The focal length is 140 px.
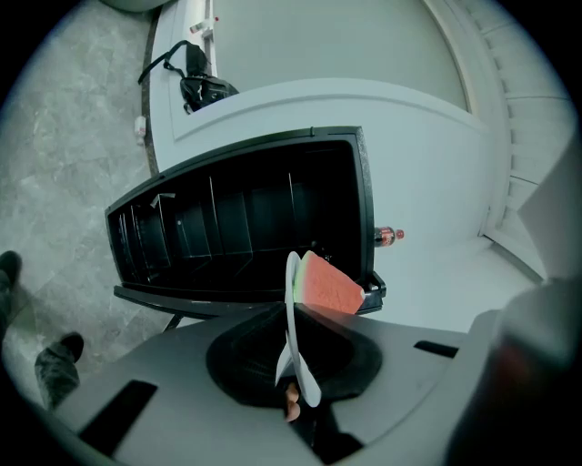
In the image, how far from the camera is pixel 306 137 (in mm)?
274

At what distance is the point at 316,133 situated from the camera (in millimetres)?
270

